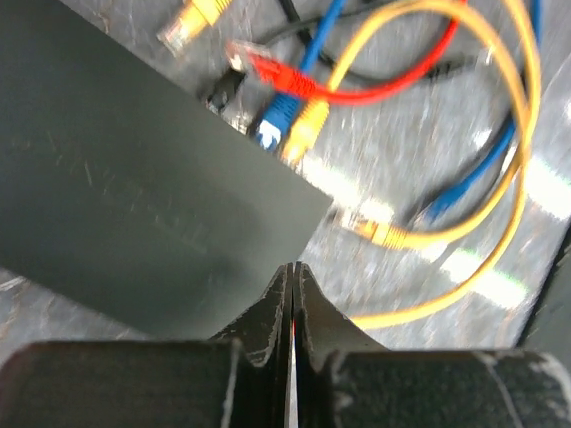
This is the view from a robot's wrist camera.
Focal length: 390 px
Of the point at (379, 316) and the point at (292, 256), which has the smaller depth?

The point at (292, 256).

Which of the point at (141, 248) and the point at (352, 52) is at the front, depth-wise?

The point at (141, 248).

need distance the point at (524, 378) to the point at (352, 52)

~0.199 meters.

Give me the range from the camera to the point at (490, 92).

~0.257 meters.

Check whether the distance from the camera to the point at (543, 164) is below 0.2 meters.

No.

